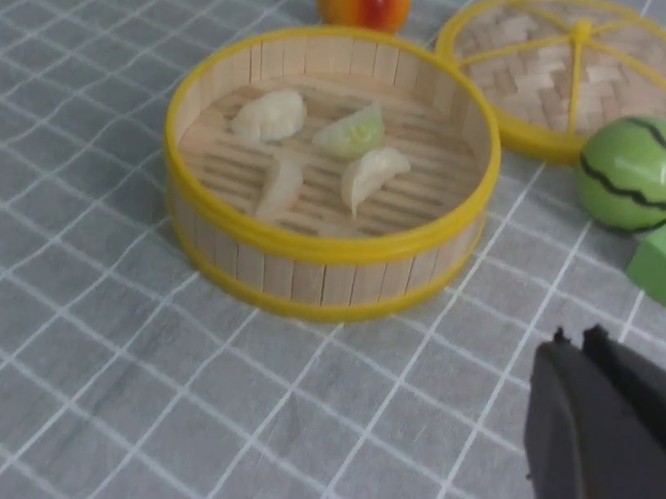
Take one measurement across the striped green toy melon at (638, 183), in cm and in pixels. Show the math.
True span ≈ 7.4 cm
Endpoints: (634, 117), (642, 230)
Span in the image = √((642 − 634)² + (230 − 117)²) = 113 px
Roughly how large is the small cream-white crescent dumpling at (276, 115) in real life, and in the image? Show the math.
True span ≈ 5.4 cm
Endpoints: (232, 130), (304, 106)
Span in the image = √((304 − 232)² + (130 − 106)²) = 76 px
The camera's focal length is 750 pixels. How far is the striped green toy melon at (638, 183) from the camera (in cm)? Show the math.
Depth = focal length × true span ÷ span in the image = 750 × 7.4 ÷ 113 = 49.1 cm
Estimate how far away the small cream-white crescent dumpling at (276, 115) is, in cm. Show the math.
Depth = focal length × true span ÷ span in the image = 750 × 5.4 ÷ 76 = 53.3 cm
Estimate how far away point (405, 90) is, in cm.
57.1
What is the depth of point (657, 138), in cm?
47.5
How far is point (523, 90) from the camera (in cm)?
59.2
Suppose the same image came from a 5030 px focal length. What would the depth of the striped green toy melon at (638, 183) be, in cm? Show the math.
Depth = focal length × true span ÷ span in the image = 5030 × 7.4 ÷ 113 = 329.4 cm
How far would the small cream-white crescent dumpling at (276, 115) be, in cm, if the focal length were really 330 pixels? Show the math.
Depth = focal length × true span ÷ span in the image = 330 × 5.4 ÷ 76 = 23.4 cm
